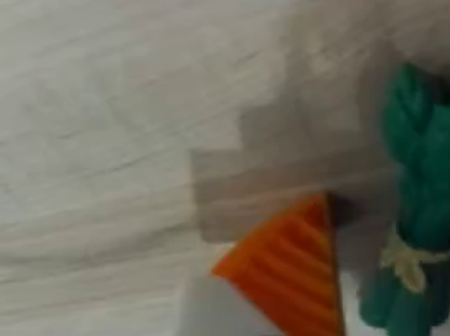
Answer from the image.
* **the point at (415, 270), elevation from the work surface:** 2 cm.
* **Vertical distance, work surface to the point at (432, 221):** 2 cm.
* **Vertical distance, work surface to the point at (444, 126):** 2 cm.
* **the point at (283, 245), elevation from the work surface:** 5 cm.
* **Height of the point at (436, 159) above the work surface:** 2 cm.
